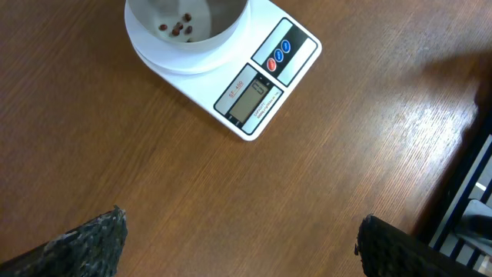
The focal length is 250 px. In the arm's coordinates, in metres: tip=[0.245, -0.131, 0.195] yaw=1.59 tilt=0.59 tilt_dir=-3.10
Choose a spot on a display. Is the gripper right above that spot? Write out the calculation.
Display: at (254, 95)
Where the gripper would land: (247, 189)
Offset right in the image ≈ 0.007 m
Offset up in the image ≈ 0.110 m
Image right, in the arm's axes = (cos(yaw), sin(yaw)) = (cos(1.59), sin(1.59)) = (-0.019, 1.000)
Image up, in the arm's axes = (-sin(yaw), cos(yaw)) = (-1.000, -0.019)
Move = offset right × image right + offset up × image up = 0.007 × (-0.019, 1.000) + 0.110 × (-1.000, -0.019) = (-0.110, 0.005) m
Goal = tip + move = (0.245, -0.131) + (-0.110, 0.005) = (0.135, -0.126) m
Distance to move = √((-0.110)² + 0.005²) = 0.110 m
Lined up (within 0.02 m)? 0.110 ≥ 0.02, so no
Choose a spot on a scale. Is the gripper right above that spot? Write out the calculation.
Scale: at (238, 78)
Where the gripper would land: (247, 189)
Offset right in the image ≈ -0.012 m
Offset up in the image ≈ 0.129 m
Image right, in the arm's axes = (cos(yaw), sin(yaw)) = (cos(1.59), sin(1.59)) = (-0.019, 1.000)
Image up, in the arm's axes = (-sin(yaw), cos(yaw)) = (-1.000, -0.019)
Move = offset right × image right + offset up × image up = -0.012 × (-0.019, 1.000) + 0.129 × (-1.000, -0.019) = (-0.129, -0.014) m
Goal = tip + move = (0.245, -0.131) + (-0.129, -0.014) = (0.116, -0.145) m
Distance to move = √((-0.129)² + (-0.014)²) = 0.130 m
Lined up (within 0.02 m)? 0.130 ≥ 0.02, so no
